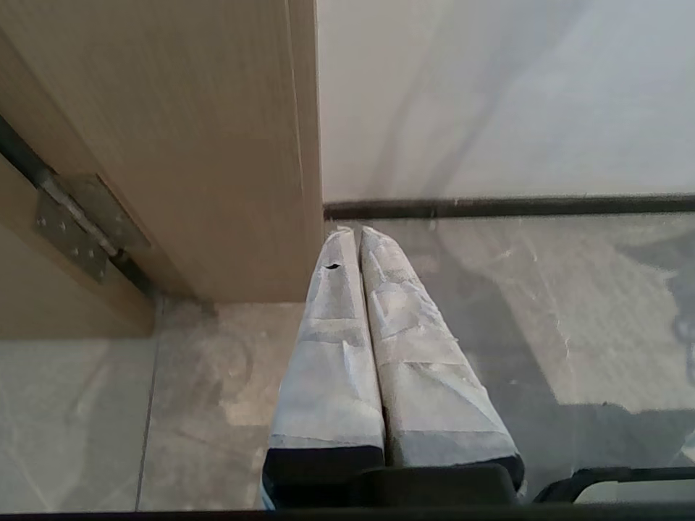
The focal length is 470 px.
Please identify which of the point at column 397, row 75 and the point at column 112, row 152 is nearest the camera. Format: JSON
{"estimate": "point at column 112, row 152"}
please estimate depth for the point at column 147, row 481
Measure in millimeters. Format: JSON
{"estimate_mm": 616}
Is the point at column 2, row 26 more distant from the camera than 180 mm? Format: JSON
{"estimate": true}
